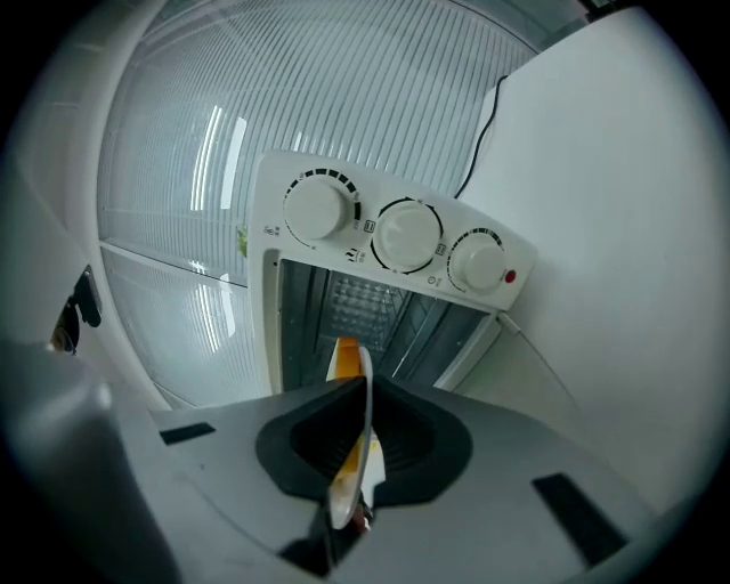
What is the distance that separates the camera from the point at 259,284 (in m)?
0.133

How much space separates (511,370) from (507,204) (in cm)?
22.3

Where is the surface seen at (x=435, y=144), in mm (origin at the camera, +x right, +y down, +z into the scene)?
(158, -345, 312)

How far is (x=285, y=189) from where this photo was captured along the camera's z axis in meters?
0.101

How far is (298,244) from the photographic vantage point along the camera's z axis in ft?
0.390

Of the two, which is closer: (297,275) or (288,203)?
(288,203)

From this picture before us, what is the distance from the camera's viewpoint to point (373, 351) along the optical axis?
19.59 inches

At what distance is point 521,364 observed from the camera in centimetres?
11.5

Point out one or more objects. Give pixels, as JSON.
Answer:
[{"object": "crust", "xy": [343, 356]}]

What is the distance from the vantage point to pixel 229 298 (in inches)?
18.24

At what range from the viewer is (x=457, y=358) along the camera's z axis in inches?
7.63

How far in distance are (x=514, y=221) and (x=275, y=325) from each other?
12.52 inches

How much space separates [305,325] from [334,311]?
217 millimetres

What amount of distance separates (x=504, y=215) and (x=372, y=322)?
382 millimetres

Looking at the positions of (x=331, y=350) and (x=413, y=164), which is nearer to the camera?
(x=413, y=164)

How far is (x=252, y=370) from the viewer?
0.598m

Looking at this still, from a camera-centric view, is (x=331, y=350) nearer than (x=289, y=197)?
No

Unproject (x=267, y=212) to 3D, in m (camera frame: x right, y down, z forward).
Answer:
(-0.072, -0.057, 0.107)
